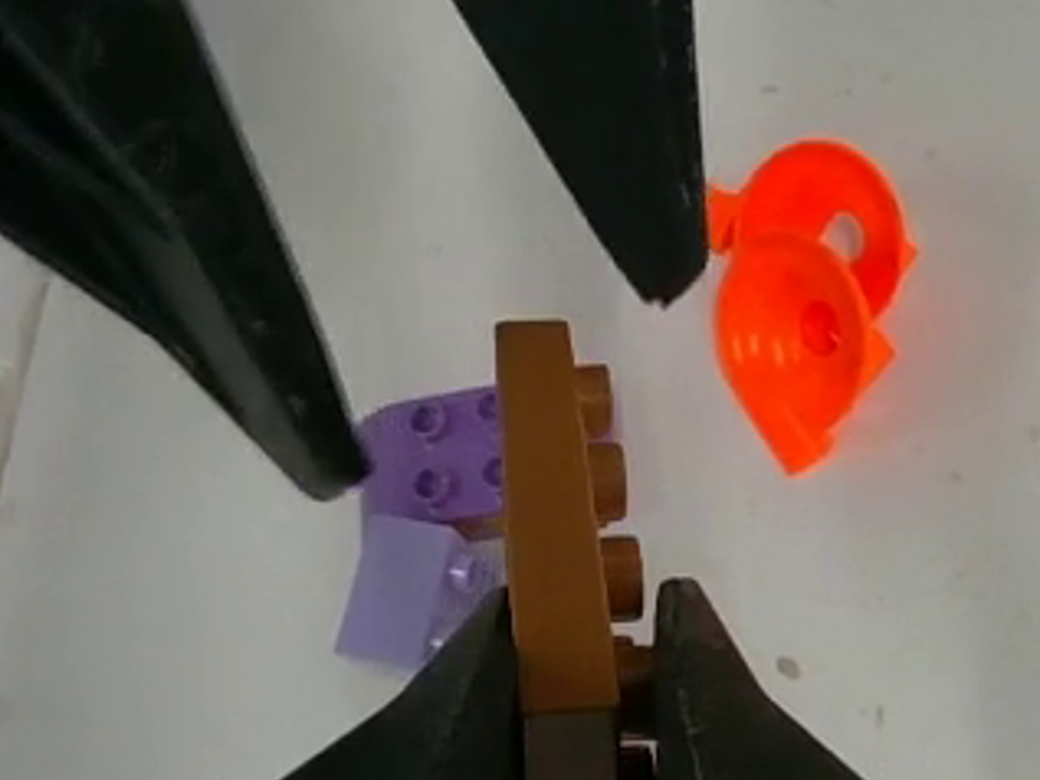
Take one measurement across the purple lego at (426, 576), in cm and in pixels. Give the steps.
Actual span ~ 3.1 cm
Opposite edges: (404, 666), (439, 526)
Span in pixels = sqrt((439 - 404)**2 + (666 - 526)**2) = 144 px
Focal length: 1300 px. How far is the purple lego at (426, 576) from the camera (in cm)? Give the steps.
Depth = focal length * actual span / span in pixels = 1300 * 3.1 / 144 = 28.0 cm
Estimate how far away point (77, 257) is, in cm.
15.3
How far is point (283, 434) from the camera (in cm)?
14.6
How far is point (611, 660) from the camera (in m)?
0.126
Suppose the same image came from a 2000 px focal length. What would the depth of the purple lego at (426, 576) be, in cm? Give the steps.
Depth = focal length * actual span / span in pixels = 2000 * 3.1 / 144 = 43.1 cm
